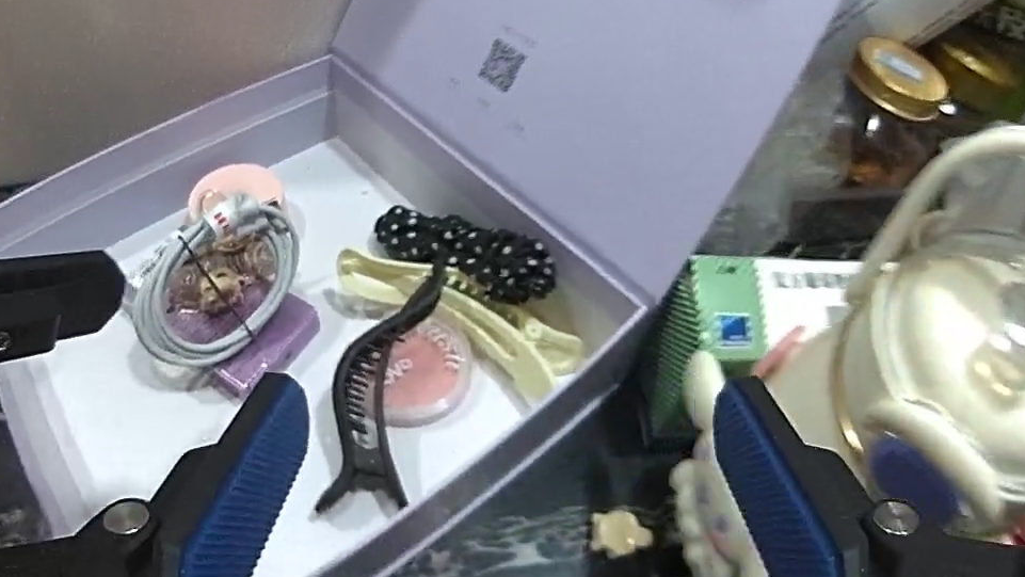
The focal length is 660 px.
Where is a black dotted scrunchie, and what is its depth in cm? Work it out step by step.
Position in the image: (473, 256)
Edges: (456, 285), (473, 222)
Apparent span = √((473 - 456)² + (285 - 222)²) = 65 px
Physical span ≈ 2.9 cm
Depth = focal length · physical span / apparent span = 660 · 2.9 / 65 = 29.4 cm
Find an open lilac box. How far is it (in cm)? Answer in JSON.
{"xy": [121, 211], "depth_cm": 29.4}
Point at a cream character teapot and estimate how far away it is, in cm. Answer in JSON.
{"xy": [1006, 361], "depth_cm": 11.7}
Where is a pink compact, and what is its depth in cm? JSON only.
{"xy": [432, 373], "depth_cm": 26.4}
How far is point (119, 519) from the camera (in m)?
0.07
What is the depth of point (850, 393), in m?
0.14
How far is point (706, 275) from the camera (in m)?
0.23
